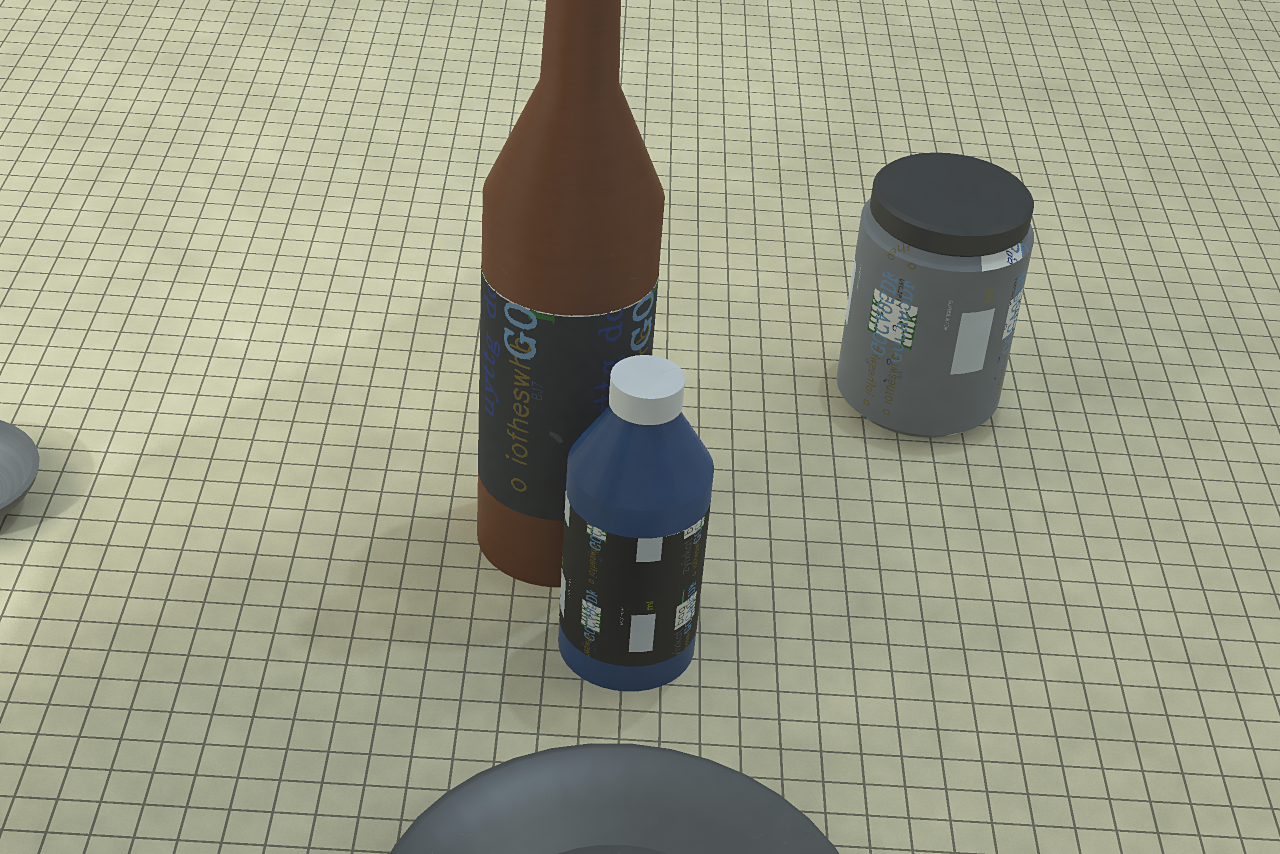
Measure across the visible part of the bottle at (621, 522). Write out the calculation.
Actual size: about 5.9 cm
Endpoints: (564, 519), (707, 527)
Size in the image = sqrt((707 - 564)^2 + (527 - 519)^2) = 143 px
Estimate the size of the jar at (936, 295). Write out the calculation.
Actual size: about 14.4 cm
Endpoints: (915, 436), (958, 154)
Size in the image = sqrt((958 - 915)^2 + (436 - 154)^2) = 285 px
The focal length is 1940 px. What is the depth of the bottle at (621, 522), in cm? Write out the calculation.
Distance from the camera = focal length * actual size / size in the image = 1940 * 5.9 / 143 = 80.0 cm
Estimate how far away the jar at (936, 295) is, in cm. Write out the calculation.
Distance from the camera = focal length * actual size / size in the image = 1940 * 14.4 / 285 = 98.0 cm
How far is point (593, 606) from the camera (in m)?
0.816
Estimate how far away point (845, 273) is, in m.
1.122
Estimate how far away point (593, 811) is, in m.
0.772
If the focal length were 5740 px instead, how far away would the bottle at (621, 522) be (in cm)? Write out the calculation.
Distance from the camera = focal length * actual size / size in the image = 5740 * 5.9 / 143 = 236.8 cm
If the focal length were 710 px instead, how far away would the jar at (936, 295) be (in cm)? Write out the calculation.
Distance from the camera = focal length * actual size / size in the image = 710 * 14.4 / 285 = 35.9 cm
